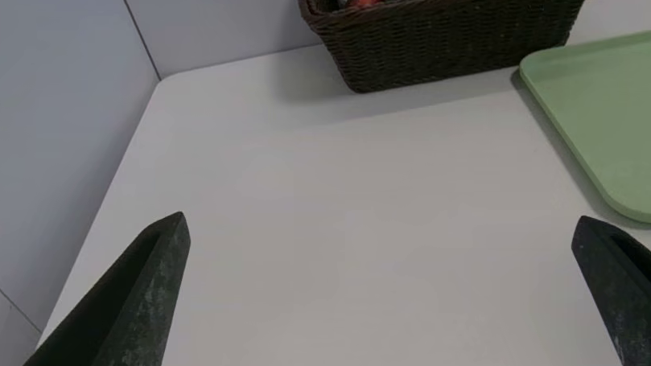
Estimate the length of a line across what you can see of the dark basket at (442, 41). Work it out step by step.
Actual size ≈ 26.0 cm
Opposite edges: (308, 24), (576, 15)
Size in the image = sqrt((576 - 308)^2 + (24 - 15)^2) = 268 px
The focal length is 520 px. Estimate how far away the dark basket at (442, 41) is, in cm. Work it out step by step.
Depth = focal length * actual size / size in the image = 520 * 26.0 / 268 = 50.4 cm
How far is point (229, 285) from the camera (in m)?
0.385
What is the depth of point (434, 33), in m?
0.501
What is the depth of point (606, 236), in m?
0.112
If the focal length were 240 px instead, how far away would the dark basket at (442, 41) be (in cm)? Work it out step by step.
Depth = focal length * actual size / size in the image = 240 * 26.0 / 268 = 23.3 cm
